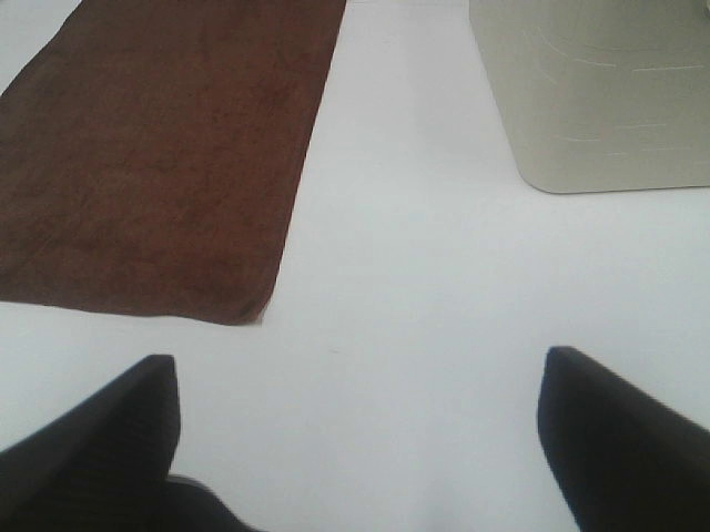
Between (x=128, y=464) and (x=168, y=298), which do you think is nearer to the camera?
(x=128, y=464)

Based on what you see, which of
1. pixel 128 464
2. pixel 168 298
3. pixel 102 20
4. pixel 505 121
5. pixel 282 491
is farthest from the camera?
pixel 102 20

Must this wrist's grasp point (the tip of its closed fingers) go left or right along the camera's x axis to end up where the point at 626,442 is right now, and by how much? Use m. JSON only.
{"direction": "right", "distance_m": 0.042}

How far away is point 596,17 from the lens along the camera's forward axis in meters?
0.338

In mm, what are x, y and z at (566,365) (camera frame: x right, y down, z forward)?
(40, 23, 107)

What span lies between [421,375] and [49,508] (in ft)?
1.018

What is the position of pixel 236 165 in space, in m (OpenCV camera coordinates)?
(-0.105, -0.072, 0.494)

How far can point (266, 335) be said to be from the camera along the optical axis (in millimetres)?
388

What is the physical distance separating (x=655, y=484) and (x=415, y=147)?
44.2cm

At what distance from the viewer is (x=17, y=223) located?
45.7 centimetres

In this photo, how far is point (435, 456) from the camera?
0.334 metres

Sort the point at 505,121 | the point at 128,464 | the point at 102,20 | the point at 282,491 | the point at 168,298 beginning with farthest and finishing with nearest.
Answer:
the point at 102,20 → the point at 505,121 → the point at 168,298 → the point at 282,491 → the point at 128,464

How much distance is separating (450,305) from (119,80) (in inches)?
16.31

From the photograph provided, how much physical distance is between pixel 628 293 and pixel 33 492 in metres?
0.407

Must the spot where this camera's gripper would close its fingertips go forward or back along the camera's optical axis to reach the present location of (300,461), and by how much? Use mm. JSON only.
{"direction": "forward", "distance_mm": 214}

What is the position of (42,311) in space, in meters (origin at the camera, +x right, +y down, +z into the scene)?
(-0.226, 0.047, 0.405)

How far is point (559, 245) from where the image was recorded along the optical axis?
1.411ft

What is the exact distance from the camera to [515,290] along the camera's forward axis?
1.328ft

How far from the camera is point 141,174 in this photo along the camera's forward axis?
489 millimetres

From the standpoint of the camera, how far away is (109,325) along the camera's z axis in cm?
39.6

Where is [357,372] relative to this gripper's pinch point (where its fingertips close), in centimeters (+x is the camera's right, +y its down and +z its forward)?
(0.1, 5.3, 24.8)

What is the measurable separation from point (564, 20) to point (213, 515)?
368 mm

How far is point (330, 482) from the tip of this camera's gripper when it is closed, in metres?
0.233

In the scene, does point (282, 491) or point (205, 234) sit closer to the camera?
point (282, 491)

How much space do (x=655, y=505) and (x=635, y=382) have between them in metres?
0.315

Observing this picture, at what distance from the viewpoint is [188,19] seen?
0.643 metres
